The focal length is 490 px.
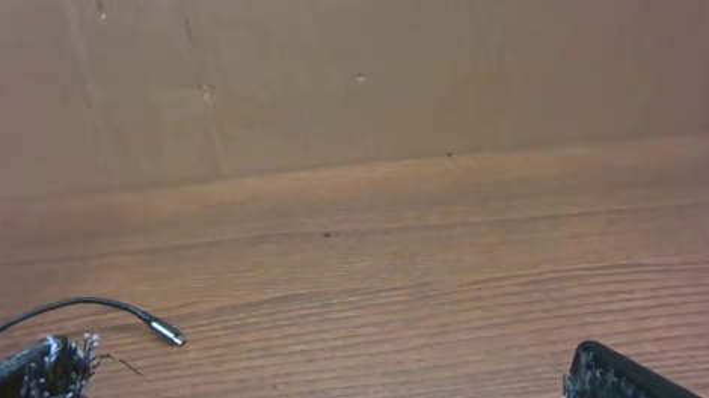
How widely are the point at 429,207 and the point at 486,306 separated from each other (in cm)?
15.9

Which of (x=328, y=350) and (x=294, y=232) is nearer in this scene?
(x=328, y=350)

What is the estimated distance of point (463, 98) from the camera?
59.7 centimetres

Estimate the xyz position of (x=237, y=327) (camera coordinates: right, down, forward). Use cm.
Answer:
(-9.1, 10.0, 37.8)

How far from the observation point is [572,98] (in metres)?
0.598

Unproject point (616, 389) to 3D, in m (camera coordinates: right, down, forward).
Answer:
(0.042, 0.031, 0.082)

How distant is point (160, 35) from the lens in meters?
0.558

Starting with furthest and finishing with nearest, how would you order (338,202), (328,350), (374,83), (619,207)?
1. (374,83)
2. (338,202)
3. (619,207)
4. (328,350)

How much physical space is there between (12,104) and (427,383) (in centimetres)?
60.1

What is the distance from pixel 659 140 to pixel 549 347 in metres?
0.391

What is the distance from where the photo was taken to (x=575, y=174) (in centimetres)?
54.4

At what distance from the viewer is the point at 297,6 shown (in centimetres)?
54.6

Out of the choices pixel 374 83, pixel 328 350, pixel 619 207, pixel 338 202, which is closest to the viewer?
pixel 328 350

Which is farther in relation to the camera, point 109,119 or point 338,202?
point 109,119

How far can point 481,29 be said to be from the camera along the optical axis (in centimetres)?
56.0

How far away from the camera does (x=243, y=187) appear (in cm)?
60.7

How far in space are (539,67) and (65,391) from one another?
59.5 centimetres

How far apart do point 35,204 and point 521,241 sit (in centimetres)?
60.3

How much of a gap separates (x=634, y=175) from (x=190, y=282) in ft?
1.524

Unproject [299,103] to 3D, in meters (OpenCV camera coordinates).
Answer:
(-0.068, -0.118, 0.597)

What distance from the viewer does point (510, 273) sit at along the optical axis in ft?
1.323

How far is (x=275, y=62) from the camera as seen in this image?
57.5 centimetres

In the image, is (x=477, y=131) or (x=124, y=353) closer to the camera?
(x=124, y=353)
